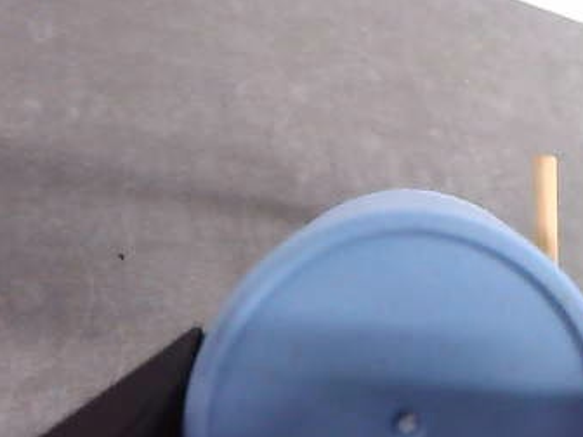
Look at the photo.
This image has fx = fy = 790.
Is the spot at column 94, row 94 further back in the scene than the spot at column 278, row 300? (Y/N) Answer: Y
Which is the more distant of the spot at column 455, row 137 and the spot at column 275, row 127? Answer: the spot at column 455, row 137
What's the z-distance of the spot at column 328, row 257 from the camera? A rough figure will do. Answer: approximately 10 cm
